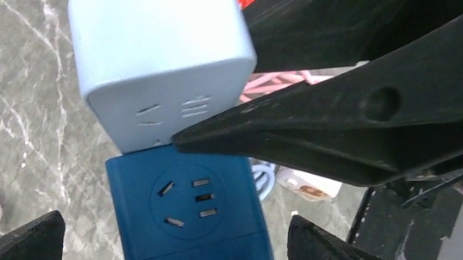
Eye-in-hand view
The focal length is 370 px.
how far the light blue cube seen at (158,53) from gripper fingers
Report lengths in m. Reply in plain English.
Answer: The straight-line distance between the gripper tips and the light blue cube seen at (158,53) is 0.080 metres.
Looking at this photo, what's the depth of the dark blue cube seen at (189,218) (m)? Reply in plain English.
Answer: Seen from the camera, the dark blue cube seen at (189,218) lies at a depth of 0.147 metres.
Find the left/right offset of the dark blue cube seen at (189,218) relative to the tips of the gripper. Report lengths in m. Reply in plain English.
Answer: Seen from the wrist camera, the dark blue cube seen at (189,218) is offset from the fingertips by 0.005 metres to the right.
